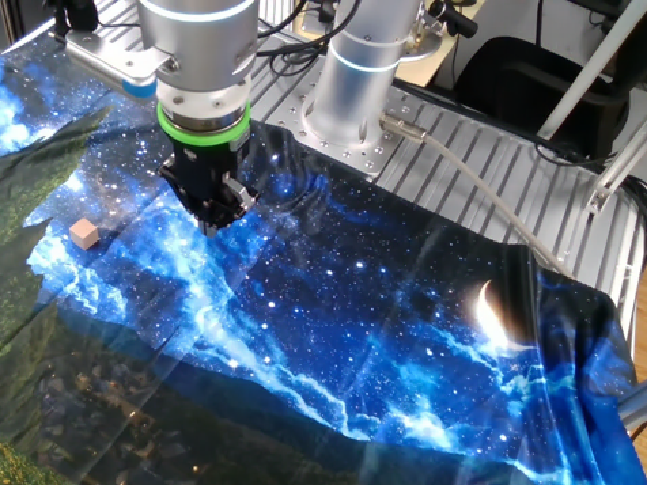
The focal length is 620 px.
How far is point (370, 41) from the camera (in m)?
0.97
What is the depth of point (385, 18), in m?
0.94
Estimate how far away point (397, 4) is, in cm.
92.5
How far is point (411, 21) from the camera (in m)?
0.97
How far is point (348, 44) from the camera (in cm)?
99.8
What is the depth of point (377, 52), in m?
0.99
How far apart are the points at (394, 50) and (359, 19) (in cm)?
8.3
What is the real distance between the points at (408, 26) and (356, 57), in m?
0.09
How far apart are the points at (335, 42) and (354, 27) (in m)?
0.06
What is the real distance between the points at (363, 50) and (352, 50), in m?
0.02
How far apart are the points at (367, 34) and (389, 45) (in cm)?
4.2
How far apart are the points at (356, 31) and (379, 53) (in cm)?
5.2
